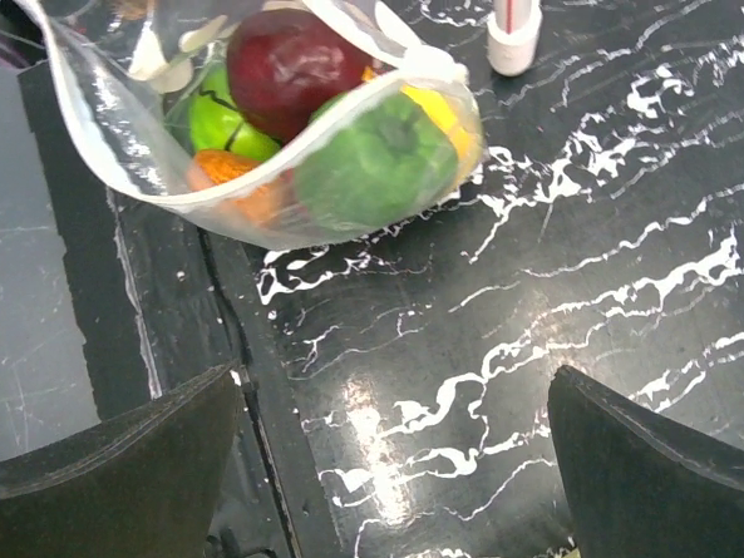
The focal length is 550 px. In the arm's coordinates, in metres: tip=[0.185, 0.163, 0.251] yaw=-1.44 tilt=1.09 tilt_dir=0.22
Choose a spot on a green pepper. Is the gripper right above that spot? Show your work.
Green pepper: pixel (377, 176)
Spot straight below the gripper: (446, 403)
Gap right in the image ≈ -0.021 m
Gap up in the image ≈ 0.101 m
Image right, in the arm's axes = (cos(yaw), sin(yaw)) = (cos(-1.44), sin(-1.44)) = (0.130, -0.991)
Image up, in the arm's axes = (-sin(yaw), cos(yaw)) = (0.991, 0.130)
Move = gap right × image right + gap up × image up = -0.021 × (0.130, -0.991) + 0.101 × (0.991, 0.130) = (0.097, 0.034) m
New position = tip + move = (0.185, 0.163) + (0.097, 0.034) = (0.282, 0.197) m
Length of the move = √(0.097² + 0.034²) = 0.103 m
Lined up (within 0.02 m)? 0.103 ≥ 0.02, so no
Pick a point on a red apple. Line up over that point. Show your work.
Red apple: pixel (296, 65)
Spot straight below the gripper: (446, 403)
Gap right in the image ≈ -0.067 m
Gap up in the image ≈ 0.174 m
Image right, in the arm's axes = (cos(yaw), sin(yaw)) = (cos(-1.44), sin(-1.44)) = (0.130, -0.991)
Image up, in the arm's axes = (-sin(yaw), cos(yaw)) = (0.991, 0.130)
Move = gap right × image right + gap up × image up = -0.067 × (0.130, -0.991) + 0.174 × (0.991, 0.130) = (0.164, 0.089) m
New position = tip + move = (0.185, 0.163) + (0.164, 0.089) = (0.349, 0.252) m
Length of the move = √(0.164² + 0.089²) = 0.187 m
Lined up before the move (within 0.02 m)? 0.187 ≥ 0.02, so no
